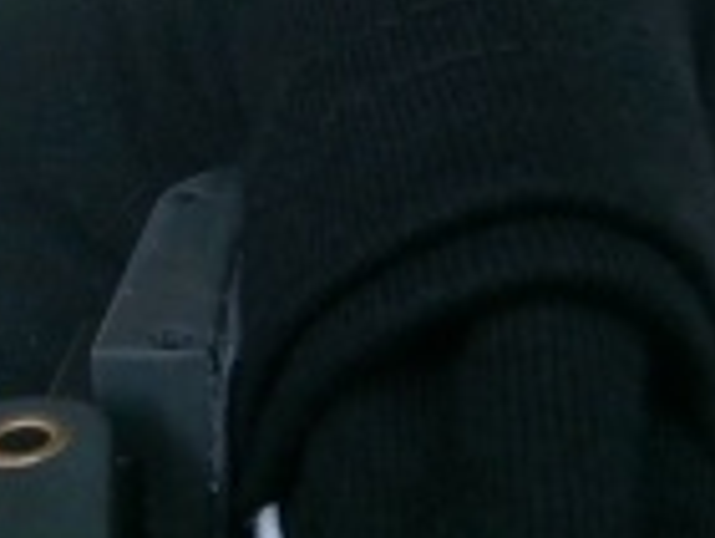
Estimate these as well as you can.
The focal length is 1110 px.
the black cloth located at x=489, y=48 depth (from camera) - 79 mm
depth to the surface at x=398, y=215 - 74 mm
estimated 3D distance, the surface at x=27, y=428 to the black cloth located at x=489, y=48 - 41 mm
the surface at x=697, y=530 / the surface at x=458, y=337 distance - 18 mm
